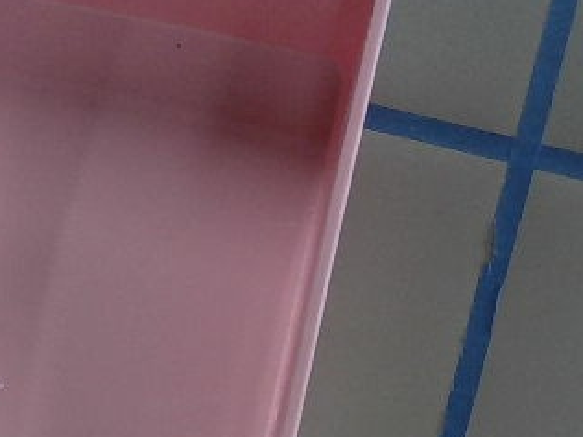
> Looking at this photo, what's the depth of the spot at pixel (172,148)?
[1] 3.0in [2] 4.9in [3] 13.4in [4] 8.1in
3
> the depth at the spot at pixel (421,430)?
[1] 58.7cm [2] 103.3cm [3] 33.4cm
3
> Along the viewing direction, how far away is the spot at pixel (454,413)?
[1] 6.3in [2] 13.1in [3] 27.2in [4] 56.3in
2
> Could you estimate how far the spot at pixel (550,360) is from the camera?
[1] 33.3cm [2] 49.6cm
1
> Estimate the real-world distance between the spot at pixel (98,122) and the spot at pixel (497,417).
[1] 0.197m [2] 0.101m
1
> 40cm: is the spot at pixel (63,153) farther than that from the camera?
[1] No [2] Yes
1
